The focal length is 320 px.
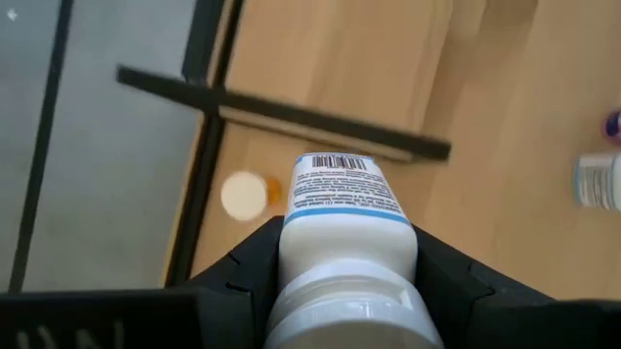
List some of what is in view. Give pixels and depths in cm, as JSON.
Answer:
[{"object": "white medicine bottle", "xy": [343, 210], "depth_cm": 8.7}]

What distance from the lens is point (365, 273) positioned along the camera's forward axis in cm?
7.0

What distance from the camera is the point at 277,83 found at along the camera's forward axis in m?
0.320

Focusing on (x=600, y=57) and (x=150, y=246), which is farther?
(x=150, y=246)

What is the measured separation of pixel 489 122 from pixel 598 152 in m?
0.104

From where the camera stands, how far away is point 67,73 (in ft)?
4.404

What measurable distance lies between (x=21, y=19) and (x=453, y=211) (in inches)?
74.45

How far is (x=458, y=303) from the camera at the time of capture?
0.197 ft

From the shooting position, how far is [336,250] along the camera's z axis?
80 millimetres

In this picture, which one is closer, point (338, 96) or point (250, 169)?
point (338, 96)

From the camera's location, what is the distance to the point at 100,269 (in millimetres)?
1305

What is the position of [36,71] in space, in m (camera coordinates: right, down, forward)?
(-1.179, -0.445, 1.373)

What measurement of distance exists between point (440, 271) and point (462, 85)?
1.007 feet

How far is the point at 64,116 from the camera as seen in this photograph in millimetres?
1347

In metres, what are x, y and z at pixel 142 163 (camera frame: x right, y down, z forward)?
(-0.667, -0.043, 1.268)

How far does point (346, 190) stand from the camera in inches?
3.88

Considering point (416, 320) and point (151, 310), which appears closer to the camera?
point (151, 310)

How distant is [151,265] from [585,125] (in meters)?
1.363
